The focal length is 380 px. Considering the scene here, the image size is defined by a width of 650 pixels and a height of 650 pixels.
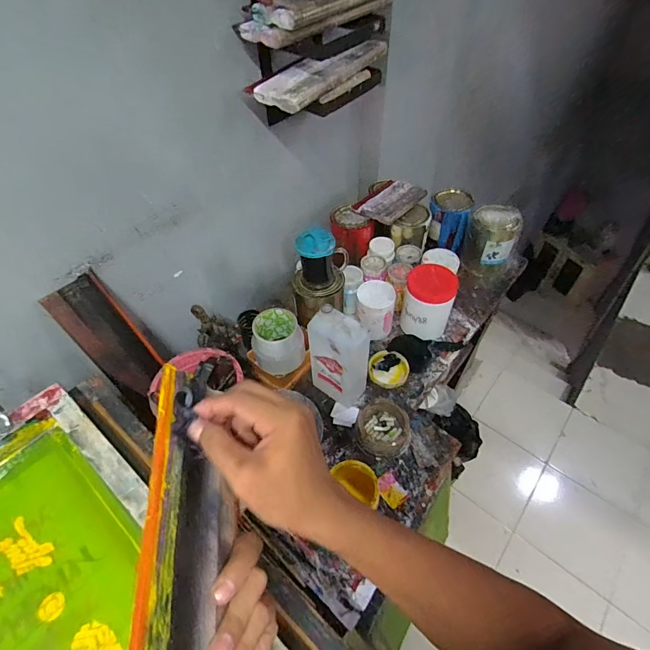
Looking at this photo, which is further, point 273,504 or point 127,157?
point 127,157

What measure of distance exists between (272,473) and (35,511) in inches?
17.19

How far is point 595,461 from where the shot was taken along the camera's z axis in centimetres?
142.5

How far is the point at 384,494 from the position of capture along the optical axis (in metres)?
0.65

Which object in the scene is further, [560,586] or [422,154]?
[422,154]

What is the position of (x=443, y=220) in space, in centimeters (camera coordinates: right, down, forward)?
(30.1, -26.6, 98.0)

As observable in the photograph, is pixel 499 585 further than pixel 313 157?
No

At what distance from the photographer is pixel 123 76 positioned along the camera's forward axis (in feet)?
2.05

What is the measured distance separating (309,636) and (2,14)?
2.896 ft

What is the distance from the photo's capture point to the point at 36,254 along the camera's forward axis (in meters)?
0.64

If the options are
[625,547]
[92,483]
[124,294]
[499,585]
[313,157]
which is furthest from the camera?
[625,547]

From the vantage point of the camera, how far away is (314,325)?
0.65 metres

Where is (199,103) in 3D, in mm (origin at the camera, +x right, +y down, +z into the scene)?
(-222, -390, 678)

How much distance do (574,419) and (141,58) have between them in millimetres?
1775

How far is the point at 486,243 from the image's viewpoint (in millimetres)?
927

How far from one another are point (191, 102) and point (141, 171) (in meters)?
0.15

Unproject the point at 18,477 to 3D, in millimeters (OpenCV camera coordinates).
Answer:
(-424, 212, 532)

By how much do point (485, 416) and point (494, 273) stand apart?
33.04 inches

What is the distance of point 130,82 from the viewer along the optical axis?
0.63 metres

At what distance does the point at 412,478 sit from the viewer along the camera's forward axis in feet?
2.20

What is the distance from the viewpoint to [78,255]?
26.49 inches

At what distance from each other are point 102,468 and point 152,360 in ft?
0.89

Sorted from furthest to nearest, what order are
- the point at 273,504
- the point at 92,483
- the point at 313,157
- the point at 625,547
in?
the point at 625,547 → the point at 313,157 → the point at 92,483 → the point at 273,504
